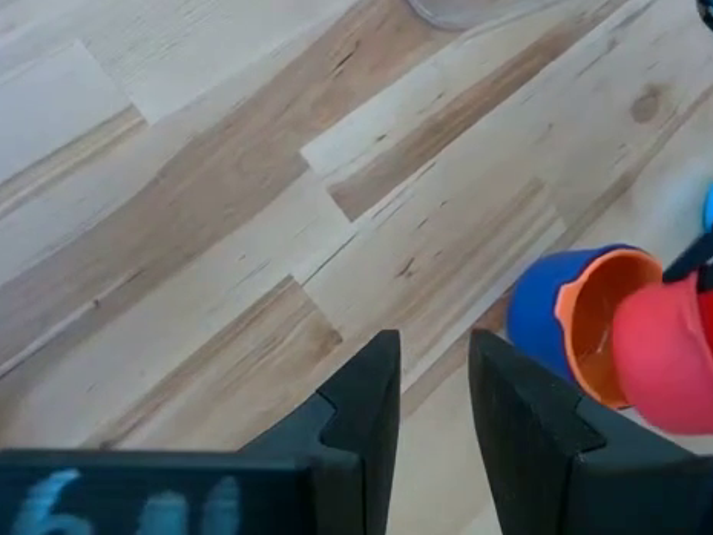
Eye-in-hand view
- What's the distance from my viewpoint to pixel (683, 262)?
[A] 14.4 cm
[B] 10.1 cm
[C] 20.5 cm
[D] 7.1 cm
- C
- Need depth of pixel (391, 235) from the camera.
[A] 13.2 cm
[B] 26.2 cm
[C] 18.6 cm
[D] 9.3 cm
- B
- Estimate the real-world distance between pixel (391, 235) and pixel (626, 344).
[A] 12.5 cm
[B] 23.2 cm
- A
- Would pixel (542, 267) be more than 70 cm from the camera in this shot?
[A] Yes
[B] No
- B
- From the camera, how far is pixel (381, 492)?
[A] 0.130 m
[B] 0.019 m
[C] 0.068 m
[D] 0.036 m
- C
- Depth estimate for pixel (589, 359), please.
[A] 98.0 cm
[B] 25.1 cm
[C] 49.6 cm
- B
